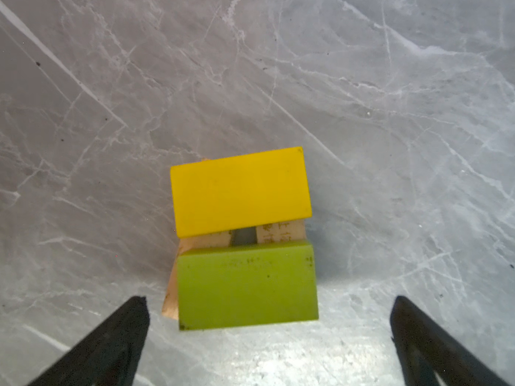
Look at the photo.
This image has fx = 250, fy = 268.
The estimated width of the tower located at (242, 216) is 63 mm.
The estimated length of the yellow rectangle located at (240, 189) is 61 mm.
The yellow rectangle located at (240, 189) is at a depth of 113 mm.
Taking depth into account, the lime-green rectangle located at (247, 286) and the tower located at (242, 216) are 28 mm apart.
